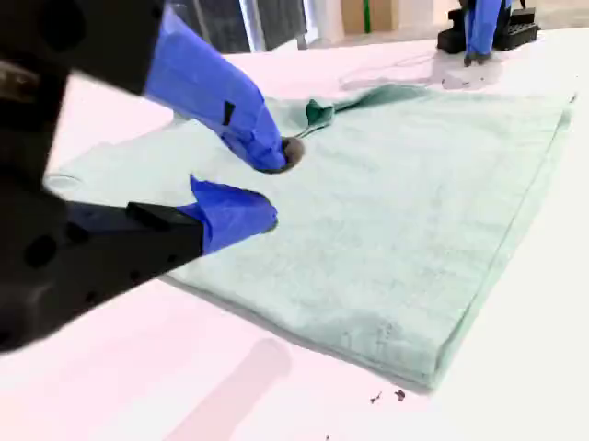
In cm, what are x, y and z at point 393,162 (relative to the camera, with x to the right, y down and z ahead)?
(2.9, -2.1, 14.7)

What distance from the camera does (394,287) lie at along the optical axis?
0.315 ft

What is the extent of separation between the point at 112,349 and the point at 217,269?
30 millimetres

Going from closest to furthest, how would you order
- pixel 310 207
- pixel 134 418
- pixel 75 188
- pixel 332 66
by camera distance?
pixel 134 418 → pixel 310 207 → pixel 75 188 → pixel 332 66

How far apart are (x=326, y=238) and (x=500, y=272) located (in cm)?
4.6

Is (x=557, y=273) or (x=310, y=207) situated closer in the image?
(x=557, y=273)

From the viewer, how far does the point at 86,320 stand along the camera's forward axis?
3.93 inches

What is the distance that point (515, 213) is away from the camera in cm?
11.4

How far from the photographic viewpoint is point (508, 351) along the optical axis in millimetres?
80

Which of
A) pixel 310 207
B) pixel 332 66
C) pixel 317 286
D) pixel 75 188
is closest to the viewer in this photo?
pixel 317 286

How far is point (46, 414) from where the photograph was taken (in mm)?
80

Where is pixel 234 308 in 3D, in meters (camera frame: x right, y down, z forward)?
(-0.020, 0.026, 0.098)

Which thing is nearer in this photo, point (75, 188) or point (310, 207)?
point (310, 207)

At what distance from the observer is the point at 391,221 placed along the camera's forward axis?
0.386 feet

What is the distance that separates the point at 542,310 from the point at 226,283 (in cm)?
7.4

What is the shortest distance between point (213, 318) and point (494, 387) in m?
0.062

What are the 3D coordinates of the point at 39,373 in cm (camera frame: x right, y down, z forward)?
(-6.0, 3.8, 8.8)

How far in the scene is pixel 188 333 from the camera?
93 millimetres

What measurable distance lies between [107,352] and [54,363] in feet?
0.036

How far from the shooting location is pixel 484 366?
0.256 ft

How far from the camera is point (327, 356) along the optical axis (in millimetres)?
84

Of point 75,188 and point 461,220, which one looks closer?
point 461,220
